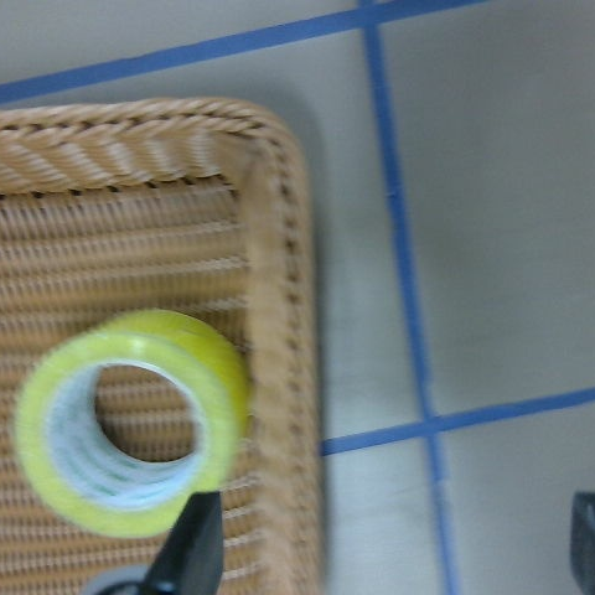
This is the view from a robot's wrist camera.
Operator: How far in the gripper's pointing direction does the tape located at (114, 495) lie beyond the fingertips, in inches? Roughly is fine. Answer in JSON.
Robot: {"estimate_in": 5}
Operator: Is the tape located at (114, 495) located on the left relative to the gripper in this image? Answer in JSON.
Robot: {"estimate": true}
